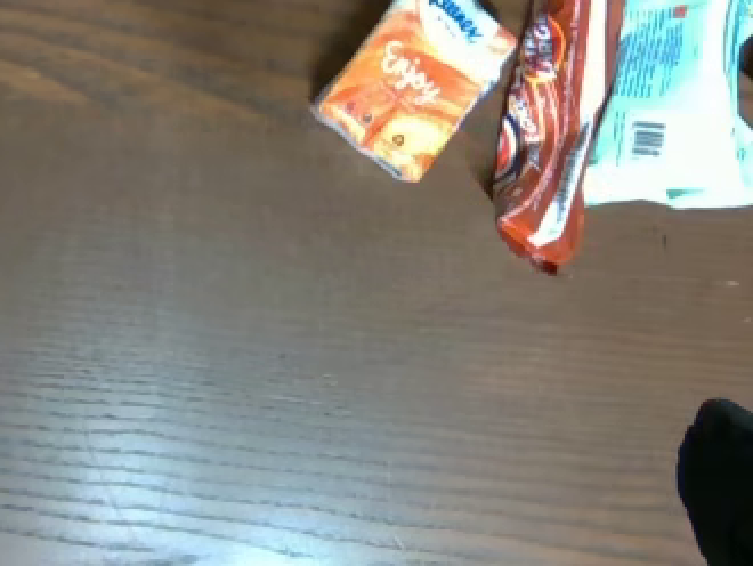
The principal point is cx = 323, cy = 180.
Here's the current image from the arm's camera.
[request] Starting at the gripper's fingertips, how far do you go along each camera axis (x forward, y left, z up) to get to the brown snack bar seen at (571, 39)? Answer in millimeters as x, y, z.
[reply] 201, -99, 90
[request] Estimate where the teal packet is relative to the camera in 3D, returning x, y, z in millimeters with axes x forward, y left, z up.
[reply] 294, -141, 9
